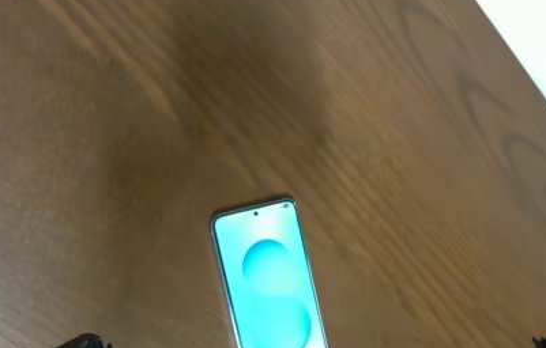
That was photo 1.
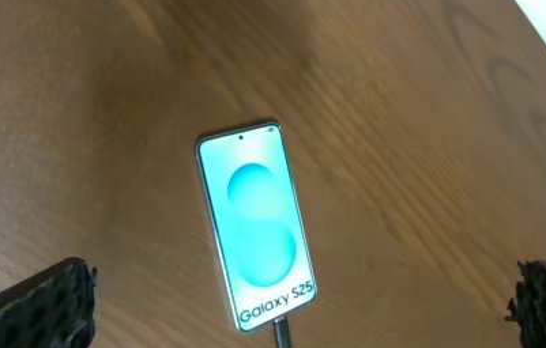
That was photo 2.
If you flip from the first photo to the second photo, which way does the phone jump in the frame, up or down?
up
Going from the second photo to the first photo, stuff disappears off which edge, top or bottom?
bottom
